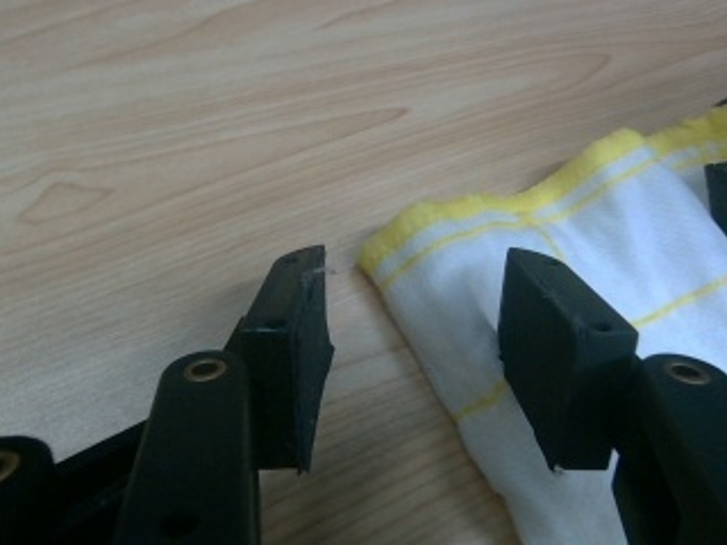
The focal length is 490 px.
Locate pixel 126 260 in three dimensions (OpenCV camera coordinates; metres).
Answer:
(-0.057, -0.003, 0.119)

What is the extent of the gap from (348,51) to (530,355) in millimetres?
132

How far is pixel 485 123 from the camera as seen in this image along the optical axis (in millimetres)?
164

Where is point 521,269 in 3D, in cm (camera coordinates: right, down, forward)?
(2.8, -0.1, 8.7)

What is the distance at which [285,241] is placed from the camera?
129 mm

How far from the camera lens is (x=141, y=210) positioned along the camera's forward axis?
0.416 feet

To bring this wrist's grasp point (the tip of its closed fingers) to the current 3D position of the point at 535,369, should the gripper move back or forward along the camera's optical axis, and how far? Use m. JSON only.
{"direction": "back", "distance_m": 0.032}

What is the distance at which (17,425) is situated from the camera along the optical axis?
0.320ft

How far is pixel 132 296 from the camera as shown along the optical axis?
0.115 meters

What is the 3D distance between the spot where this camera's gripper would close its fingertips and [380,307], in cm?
1.2

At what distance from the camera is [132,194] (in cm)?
12.9

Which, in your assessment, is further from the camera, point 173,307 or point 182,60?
point 182,60

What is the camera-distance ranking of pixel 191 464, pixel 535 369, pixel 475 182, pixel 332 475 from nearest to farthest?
pixel 191 464, pixel 535 369, pixel 332 475, pixel 475 182

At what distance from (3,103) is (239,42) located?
0.072 m

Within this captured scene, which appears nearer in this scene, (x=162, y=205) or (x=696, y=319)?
(x=696, y=319)

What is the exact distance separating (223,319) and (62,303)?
1.40 inches

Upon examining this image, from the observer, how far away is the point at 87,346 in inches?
4.23

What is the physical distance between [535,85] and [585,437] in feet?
0.476

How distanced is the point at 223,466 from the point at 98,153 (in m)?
0.112

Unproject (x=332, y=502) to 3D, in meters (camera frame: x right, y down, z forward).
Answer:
(-0.006, 0.047, 0.100)

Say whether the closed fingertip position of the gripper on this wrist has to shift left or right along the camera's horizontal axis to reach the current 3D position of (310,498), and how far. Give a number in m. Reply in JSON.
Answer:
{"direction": "left", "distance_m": 0.022}

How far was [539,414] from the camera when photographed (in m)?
0.080

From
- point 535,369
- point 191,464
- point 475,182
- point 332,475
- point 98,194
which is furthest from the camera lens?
point 475,182

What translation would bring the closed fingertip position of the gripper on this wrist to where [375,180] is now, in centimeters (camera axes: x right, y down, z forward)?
(-0.8, -3.4, 3.1)

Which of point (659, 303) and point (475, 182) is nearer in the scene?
point (659, 303)

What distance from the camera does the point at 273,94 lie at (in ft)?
0.510

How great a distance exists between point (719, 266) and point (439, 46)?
0.398 ft
